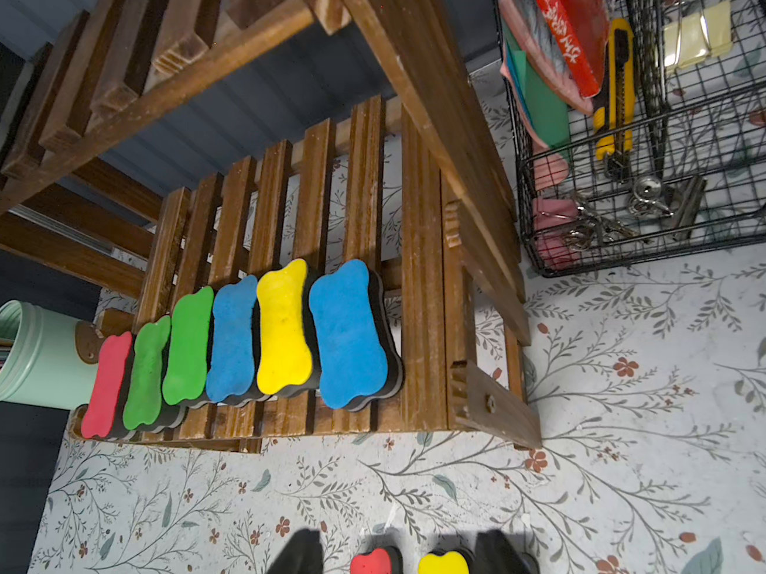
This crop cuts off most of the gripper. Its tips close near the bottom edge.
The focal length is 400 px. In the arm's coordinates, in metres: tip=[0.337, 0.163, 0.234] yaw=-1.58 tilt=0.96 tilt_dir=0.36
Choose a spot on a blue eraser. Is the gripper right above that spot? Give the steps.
Blue eraser: pixel (362, 367)
Where the gripper would land: (551, 523)
Offset right in the picture: about -0.054 m
Offset up in the picture: about 0.068 m
Picture right, in the arm's axes = (cos(yaw), sin(yaw)) = (cos(-1.58), sin(-1.58)) = (-0.009, -1.000)
Picture up, in the arm's axes = (-sin(yaw), cos(yaw)) = (1.000, -0.009)
Move = offset right * picture right + offset up * picture up = -0.054 * (-0.009, -1.000) + 0.068 * (1.000, -0.009) = (0.068, 0.053) m
Target = tip + move = (0.337, 0.163) + (0.068, 0.053) = (0.405, 0.216) m
Length of the move = sqrt(0.068^2 + 0.053^2) = 0.086 m
Lined up (within 0.02 m)? 0.086 >= 0.02, so no
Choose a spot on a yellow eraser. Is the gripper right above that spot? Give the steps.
Yellow eraser: pixel (287, 365)
Where the gripper would land: (551, 523)
Offset right in the picture: about -0.100 m
Offset up in the picture: about 0.075 m
Picture right, in the arm's axes = (cos(yaw), sin(yaw)) = (cos(-1.58), sin(-1.58)) = (-0.009, -1.000)
Picture up, in the arm's axes = (-sin(yaw), cos(yaw)) = (1.000, -0.009)
Move = offset right * picture right + offset up * picture up = -0.100 * (-0.009, -1.000) + 0.075 * (1.000, -0.009) = (0.076, 0.099) m
Target = tip + move = (0.337, 0.163) + (0.076, 0.099) = (0.413, 0.262) m
Length of the move = sqrt(0.076^2 + 0.099^2) = 0.125 m
Lined up (within 0.02 m)? 0.125 >= 0.02, so no
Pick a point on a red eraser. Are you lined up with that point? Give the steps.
Red eraser: pixel (378, 567)
Where the gripper would land: (551, 523)
Offset right in the picture: about -0.130 m
Offset up in the picture: about -0.031 m
Picture right, in the arm's axes = (cos(yaw), sin(yaw)) = (cos(-1.58), sin(-1.58)) = (-0.009, -1.000)
Picture up, in the arm's axes = (-sin(yaw), cos(yaw)) = (1.000, -0.009)
Move = offset right * picture right + offset up * picture up = -0.130 * (-0.009, -1.000) + (-0.031) * (1.000, -0.009) = (-0.030, 0.130) m
Target = tip + move = (0.337, 0.163) + (-0.030, 0.130) = (0.307, 0.293) m
Length of the move = sqrt((-0.030)^2 + 0.130^2) = 0.133 m
Lined up (within 0.02 m)? 0.133 >= 0.02, so no
